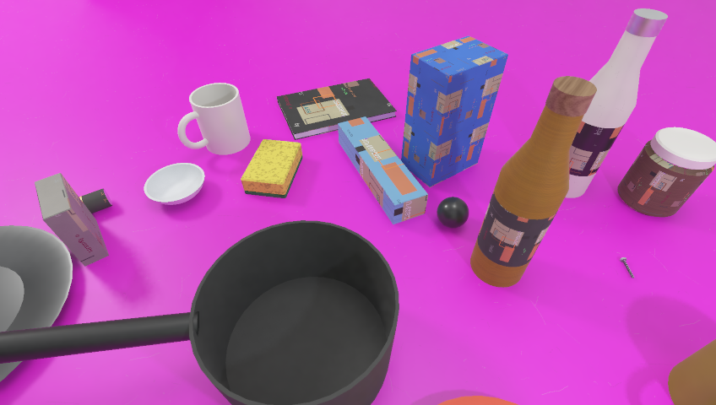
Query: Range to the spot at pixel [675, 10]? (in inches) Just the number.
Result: 39.7
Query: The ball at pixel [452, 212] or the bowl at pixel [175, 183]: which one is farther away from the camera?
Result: bowl
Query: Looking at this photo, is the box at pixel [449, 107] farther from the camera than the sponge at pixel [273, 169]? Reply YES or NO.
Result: NO
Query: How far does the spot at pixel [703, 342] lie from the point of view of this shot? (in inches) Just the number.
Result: 15.1
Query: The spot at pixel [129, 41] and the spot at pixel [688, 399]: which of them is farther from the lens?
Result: spot at pixel [129, 41]
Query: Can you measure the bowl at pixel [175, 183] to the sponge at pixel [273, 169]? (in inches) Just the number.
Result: 5.8
